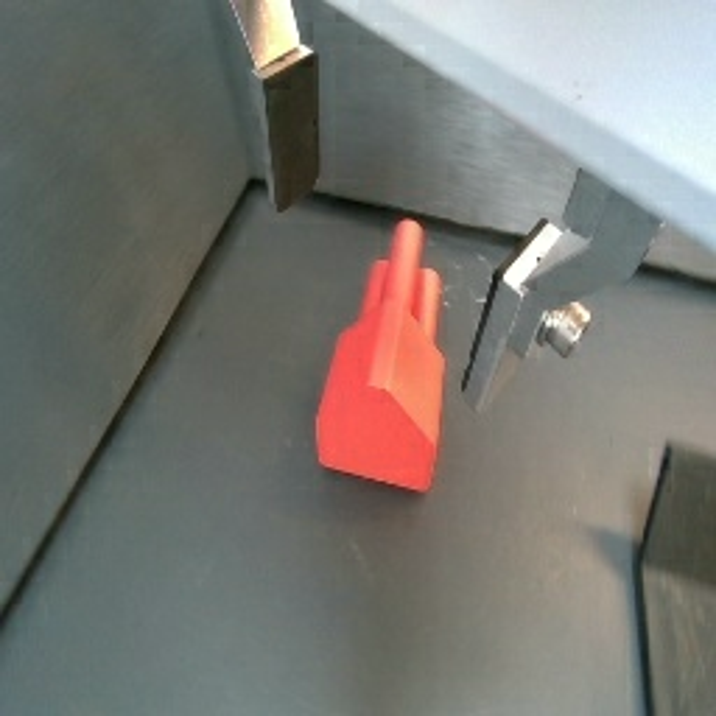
Query: Which sits in front relative to the camera, the surface at [185, 622] or the surface at [191, 121]?
1) the surface at [185, 622]
2) the surface at [191, 121]
Result: 1
Query: Determine whether the surface at [275, 535] is positioned at a distance of less than 10cm from the camera.
1) Yes
2) No
Result: 2
Query: Which is farther out, the surface at [48, 138] or the surface at [20, 446]?
1) the surface at [20, 446]
2) the surface at [48, 138]
Result: 2
